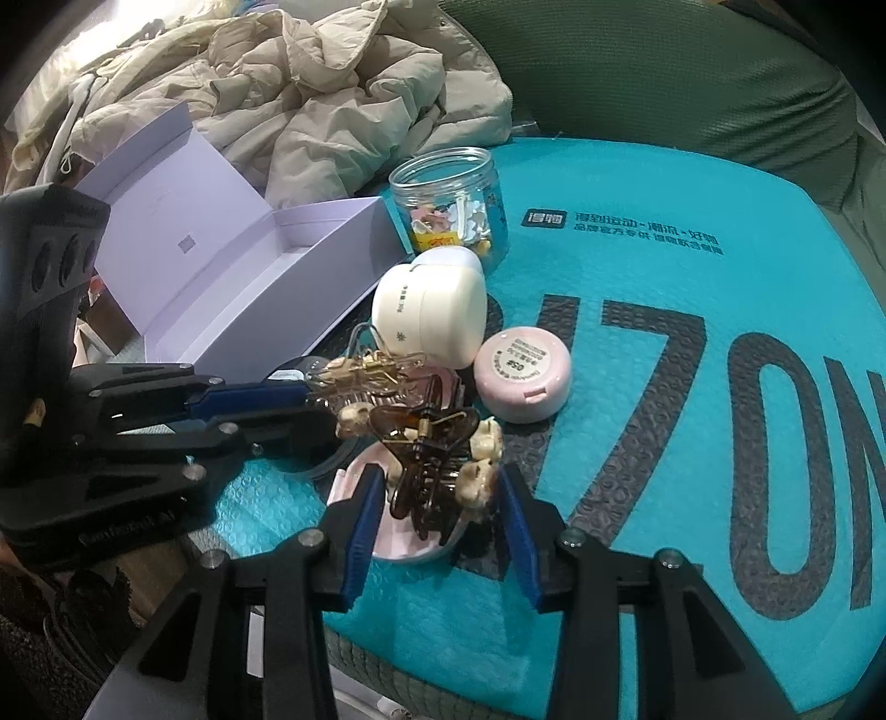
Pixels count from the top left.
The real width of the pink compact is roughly 5 cm.
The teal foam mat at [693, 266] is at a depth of 19 cm.
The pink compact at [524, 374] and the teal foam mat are 17 cm apart.
